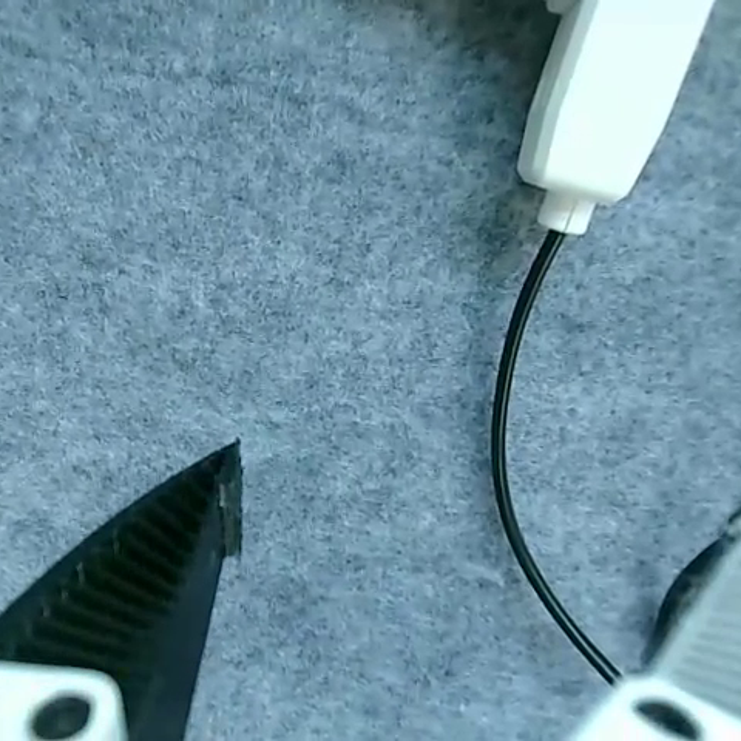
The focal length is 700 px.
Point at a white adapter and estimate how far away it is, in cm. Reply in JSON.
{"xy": [619, 60], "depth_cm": 12.2}
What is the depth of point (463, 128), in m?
0.154
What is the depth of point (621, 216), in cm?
15.5
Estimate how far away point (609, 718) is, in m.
0.069
